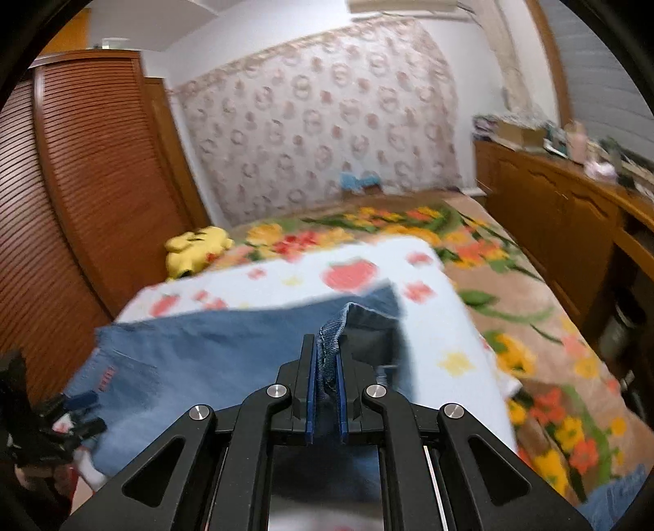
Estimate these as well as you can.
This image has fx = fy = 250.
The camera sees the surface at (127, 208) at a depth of 89.0 centimeters.
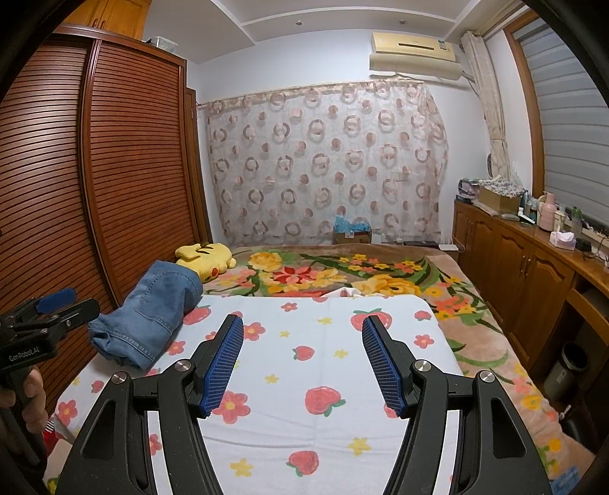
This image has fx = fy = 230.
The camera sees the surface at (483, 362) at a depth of 60.2 centimeters.
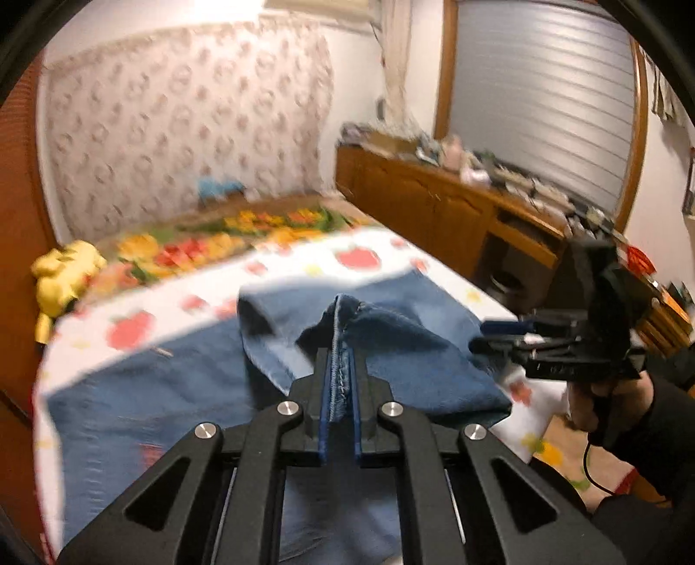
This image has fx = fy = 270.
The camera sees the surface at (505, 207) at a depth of 109.7 centimeters.
